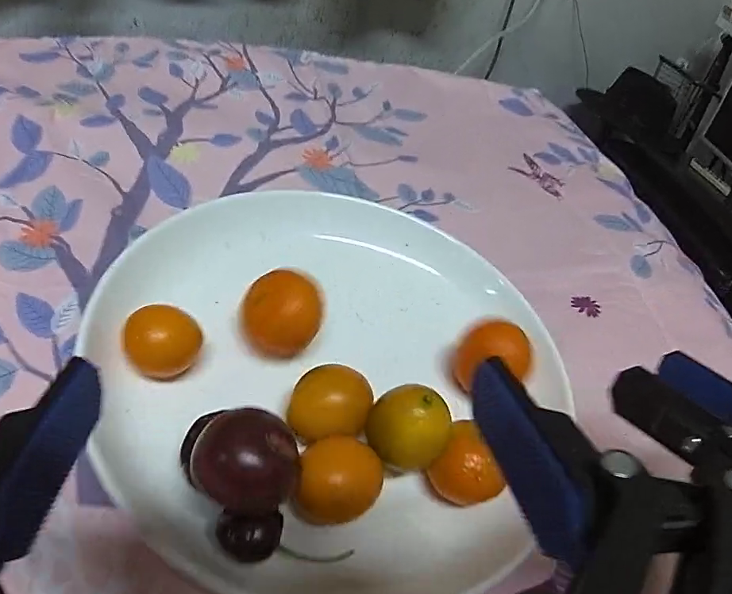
| nearer of the surface at (426, 5) and the surface at (673, 276) | The surface at (673, 276). |
| proximity winner the surface at (217, 31) vs the surface at (163, 300) | The surface at (163, 300). |
| the surface at (621, 472) camera distance | 7.5 centimeters. |
| lens-to-surface at (690, 183) distance | 95.5 centimeters. |
| the surface at (20, 257) depth from viewpoint | 23.8 centimeters. |
| line length the surface at (426, 5) to the surface at (20, 257) | 102.6 centimeters. |
| the surface at (621, 472) distance from the surface at (163, 300) | 23.1 centimeters. |
